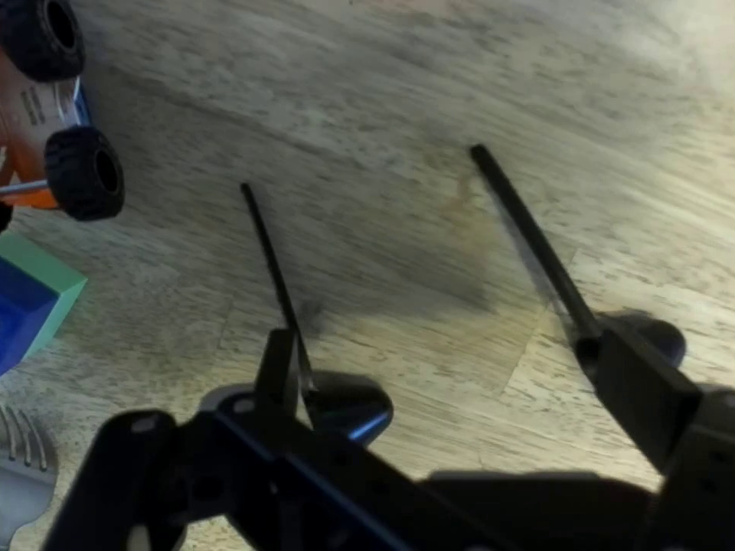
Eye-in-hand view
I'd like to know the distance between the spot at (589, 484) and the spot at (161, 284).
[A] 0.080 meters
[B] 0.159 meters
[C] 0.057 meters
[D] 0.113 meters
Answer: B
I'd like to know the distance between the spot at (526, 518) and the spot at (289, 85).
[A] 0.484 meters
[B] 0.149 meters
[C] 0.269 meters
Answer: B
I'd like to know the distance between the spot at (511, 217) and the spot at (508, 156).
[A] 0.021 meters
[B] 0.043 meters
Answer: A
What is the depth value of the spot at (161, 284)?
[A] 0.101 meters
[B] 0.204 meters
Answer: B
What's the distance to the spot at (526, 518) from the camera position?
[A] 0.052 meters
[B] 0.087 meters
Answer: B
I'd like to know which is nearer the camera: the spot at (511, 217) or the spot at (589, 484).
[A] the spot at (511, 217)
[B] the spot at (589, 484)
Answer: B
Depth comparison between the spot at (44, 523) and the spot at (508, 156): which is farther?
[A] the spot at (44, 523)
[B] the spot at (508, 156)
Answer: A
